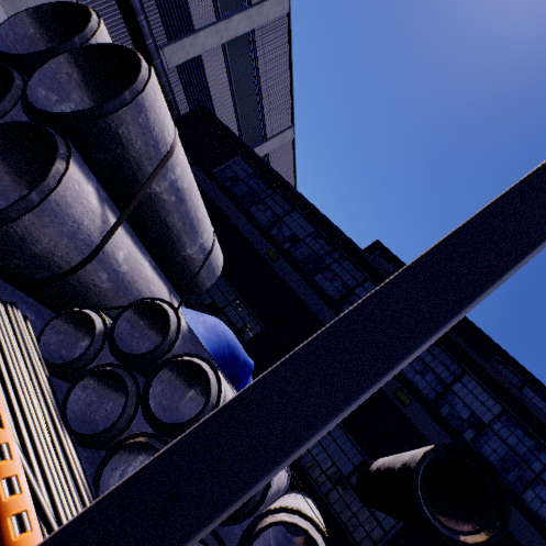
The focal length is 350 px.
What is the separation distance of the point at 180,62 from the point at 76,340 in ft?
54.2

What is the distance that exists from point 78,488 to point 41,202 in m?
3.29

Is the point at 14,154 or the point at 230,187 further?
the point at 230,187

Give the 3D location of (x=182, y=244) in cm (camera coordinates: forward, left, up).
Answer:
(799, 205, 64)

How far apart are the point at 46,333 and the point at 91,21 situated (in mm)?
5587

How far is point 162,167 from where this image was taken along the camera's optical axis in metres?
6.28

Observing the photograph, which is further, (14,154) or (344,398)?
(14,154)

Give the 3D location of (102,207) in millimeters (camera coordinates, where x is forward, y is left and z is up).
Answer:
(5444, 2626, 1008)

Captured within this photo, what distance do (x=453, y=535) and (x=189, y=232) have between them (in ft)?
22.4

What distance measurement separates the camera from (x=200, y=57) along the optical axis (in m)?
18.2

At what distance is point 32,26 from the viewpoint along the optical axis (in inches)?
279

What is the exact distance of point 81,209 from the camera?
495cm

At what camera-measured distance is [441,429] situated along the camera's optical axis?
9.05m

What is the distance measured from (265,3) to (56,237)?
62.0 feet

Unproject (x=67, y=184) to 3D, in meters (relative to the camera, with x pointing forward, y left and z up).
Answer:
(4.65, 2.70, 1.16)

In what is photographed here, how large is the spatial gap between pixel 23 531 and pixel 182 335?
8.79ft

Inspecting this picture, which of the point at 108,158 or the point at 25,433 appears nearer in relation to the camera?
the point at 25,433

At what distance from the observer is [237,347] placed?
6.01m

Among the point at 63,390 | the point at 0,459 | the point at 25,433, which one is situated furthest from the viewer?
the point at 63,390

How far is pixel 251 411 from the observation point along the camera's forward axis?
2.55ft

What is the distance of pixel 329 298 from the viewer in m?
11.2

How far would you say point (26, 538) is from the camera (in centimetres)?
105

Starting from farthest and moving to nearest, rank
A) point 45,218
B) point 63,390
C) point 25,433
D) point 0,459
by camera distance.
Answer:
point 63,390, point 45,218, point 25,433, point 0,459
